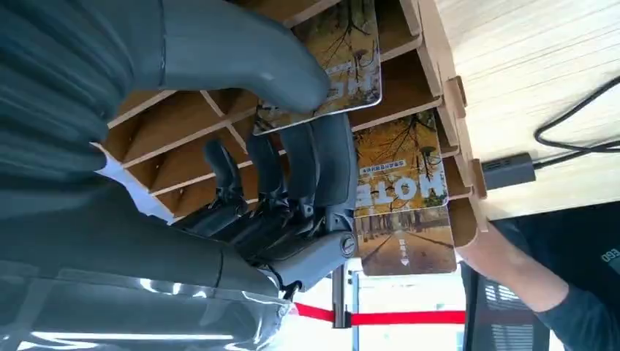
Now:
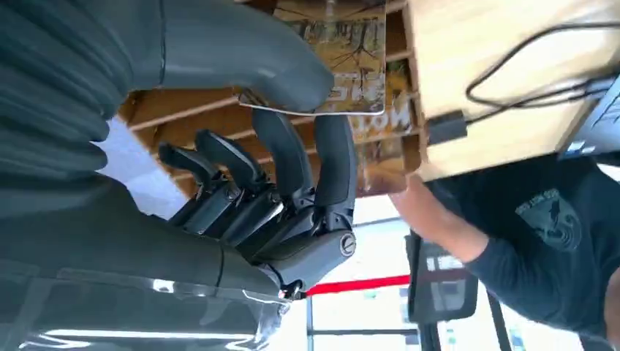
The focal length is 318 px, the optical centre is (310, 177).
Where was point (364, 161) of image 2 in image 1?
[405, 229]
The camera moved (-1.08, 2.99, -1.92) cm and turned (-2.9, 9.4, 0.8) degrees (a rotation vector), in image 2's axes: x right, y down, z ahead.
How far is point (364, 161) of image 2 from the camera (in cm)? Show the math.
Same point in image 1: (405, 229)
Lens distortion: small
With the camera's turn undone = (405, 229) rotated by (2.9, -9.4, -0.8) degrees = (350, 210)
Parallax in y = 210 - 161 = 49 px
Pixels from centre = 210 - 177 = 33 px
Depth = (focal length * move down - pixels from centre * move ahead) / parallax = (318 * 2.99 - 33 * (-1.92)) / 49 = (950.82 - (-63.36)) / 49 = 1014.18 / 49 = 20.7 cm
